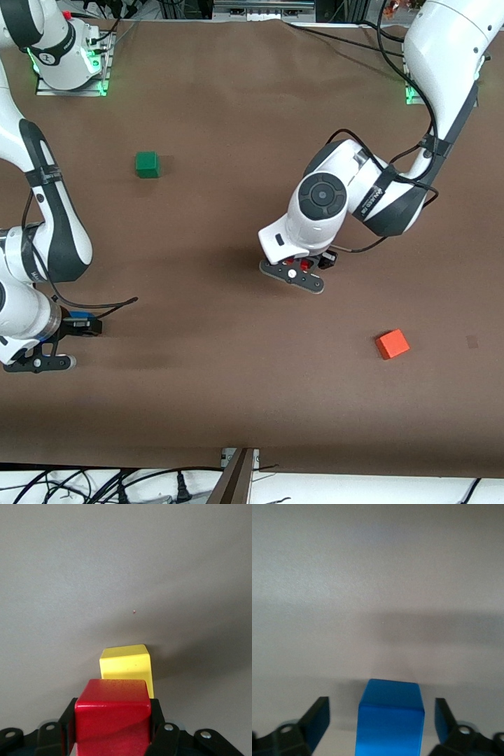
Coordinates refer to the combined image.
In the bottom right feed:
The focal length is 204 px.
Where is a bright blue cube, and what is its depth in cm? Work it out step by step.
Location: (390, 718)
Endpoints: (357, 717), (424, 721)
Apparent size = √((424 - 357)² + (721 - 717)²) = 67 px
Real size ≈ 5.1 cm
Distance = focal length × real size / apparent size = 204 × 5.1 / 67 = 15.5 cm
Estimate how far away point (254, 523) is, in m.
0.178
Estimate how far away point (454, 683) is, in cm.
20.1
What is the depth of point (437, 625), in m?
0.192
